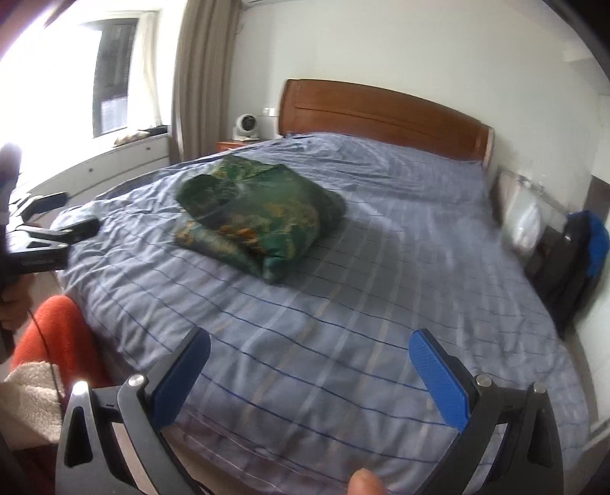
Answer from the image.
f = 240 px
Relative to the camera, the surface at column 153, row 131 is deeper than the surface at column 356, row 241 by 109.0 centimeters.
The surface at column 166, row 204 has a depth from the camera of 61.7 centimeters.
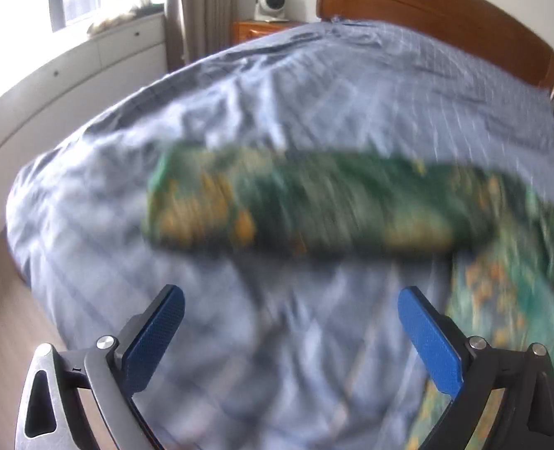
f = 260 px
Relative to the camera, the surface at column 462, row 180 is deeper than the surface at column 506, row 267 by 9.6 centimeters.
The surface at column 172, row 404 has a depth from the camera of 15.2 centimeters.
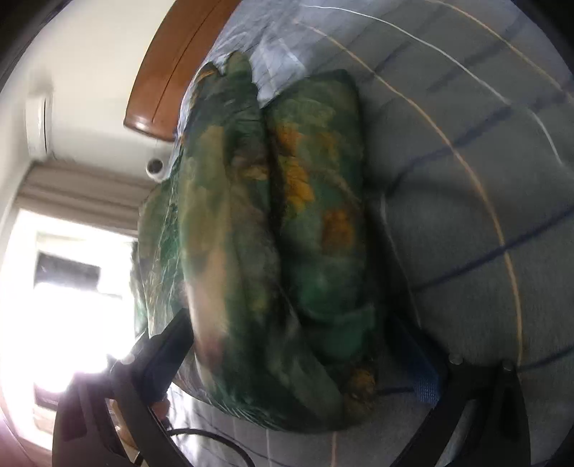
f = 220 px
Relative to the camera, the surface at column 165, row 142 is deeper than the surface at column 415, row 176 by 152.3 centimeters.
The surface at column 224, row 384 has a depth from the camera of 7.1 centimeters.
